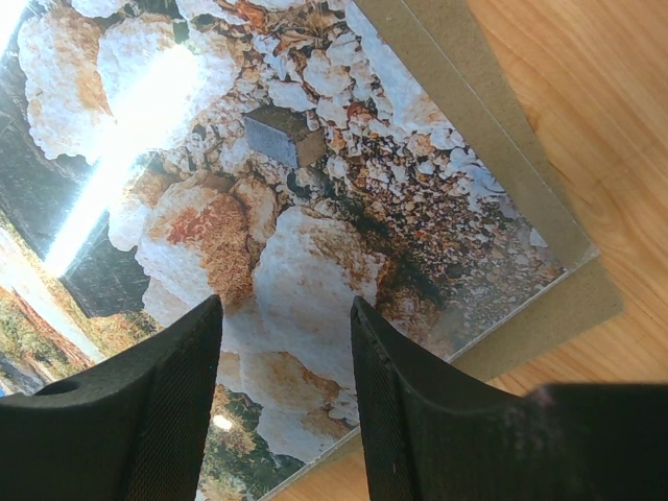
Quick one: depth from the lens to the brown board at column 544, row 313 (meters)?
~0.156 meters

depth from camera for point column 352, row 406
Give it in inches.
~6.4 inches

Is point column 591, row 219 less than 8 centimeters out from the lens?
no

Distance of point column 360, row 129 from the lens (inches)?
~5.6 inches

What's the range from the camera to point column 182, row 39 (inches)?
~5.3 inches

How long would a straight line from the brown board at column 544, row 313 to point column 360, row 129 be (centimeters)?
~8.7 centimeters

